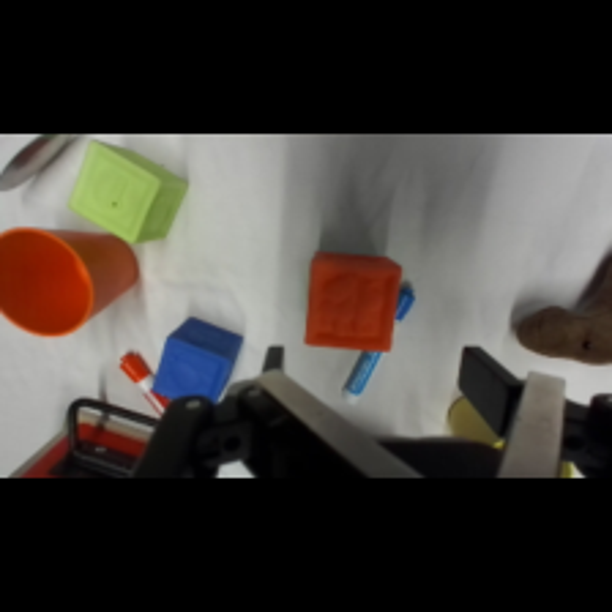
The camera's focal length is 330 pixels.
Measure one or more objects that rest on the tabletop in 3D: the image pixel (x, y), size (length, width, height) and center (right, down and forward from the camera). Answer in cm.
- green cube block: [118, 189]; [5.9, 5.7, 5.0]; [-13.4, -8.8, 26.3] cm

